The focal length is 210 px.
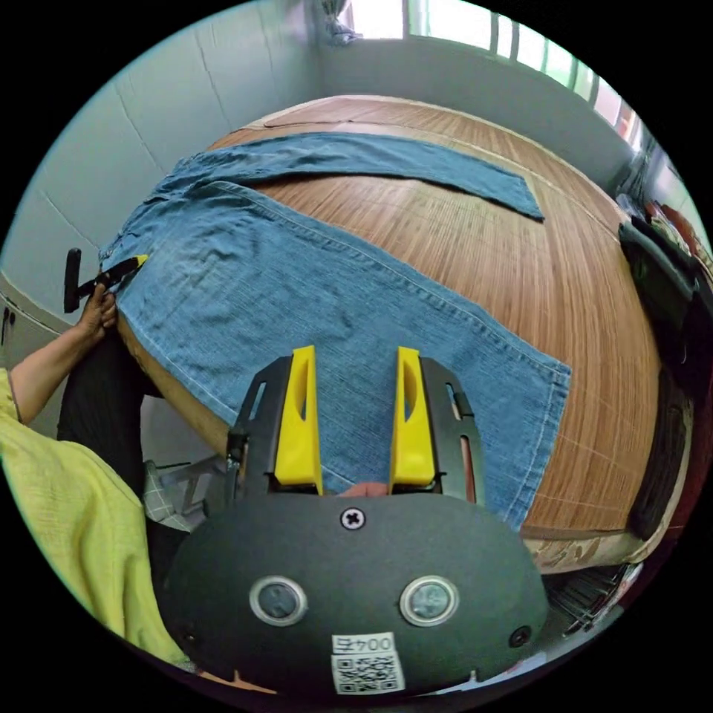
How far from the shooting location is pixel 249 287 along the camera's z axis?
0.694 feet

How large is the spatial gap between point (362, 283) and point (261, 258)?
130mm

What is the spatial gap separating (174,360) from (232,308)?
0.096 meters

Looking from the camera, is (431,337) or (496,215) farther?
(496,215)

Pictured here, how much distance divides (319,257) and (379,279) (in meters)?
0.073

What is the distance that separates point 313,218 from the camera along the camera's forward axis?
232 mm

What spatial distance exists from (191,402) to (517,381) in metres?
0.349

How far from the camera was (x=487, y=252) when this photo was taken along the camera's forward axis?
21.5 cm

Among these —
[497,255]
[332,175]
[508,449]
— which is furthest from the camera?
[332,175]

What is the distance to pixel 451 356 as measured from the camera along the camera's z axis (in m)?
0.182

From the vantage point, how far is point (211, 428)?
0.185 metres

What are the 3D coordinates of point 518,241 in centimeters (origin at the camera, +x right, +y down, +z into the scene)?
(24.3, -17.4, 22.0)

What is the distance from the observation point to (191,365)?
0.188m

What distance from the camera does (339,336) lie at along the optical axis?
0.624 ft

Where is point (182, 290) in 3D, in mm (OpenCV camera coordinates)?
(-239, -97, 223)

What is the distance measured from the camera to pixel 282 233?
0.758 feet

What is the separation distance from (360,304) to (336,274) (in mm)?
45

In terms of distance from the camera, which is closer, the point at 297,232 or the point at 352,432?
the point at 352,432

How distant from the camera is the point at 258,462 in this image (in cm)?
6.4

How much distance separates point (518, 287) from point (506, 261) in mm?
42

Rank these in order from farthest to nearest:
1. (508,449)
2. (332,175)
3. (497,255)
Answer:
(332,175) → (497,255) → (508,449)

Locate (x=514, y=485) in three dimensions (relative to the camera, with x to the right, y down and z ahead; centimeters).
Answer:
(15.0, 11.7, 13.9)
